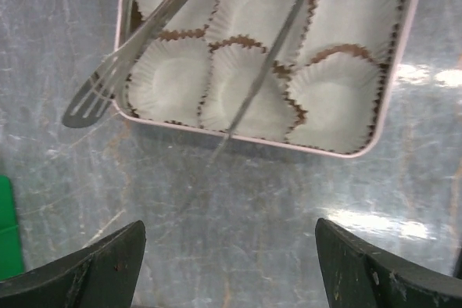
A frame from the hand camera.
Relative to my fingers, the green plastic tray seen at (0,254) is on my left.
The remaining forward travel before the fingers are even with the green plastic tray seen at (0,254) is 5.4 centimetres.
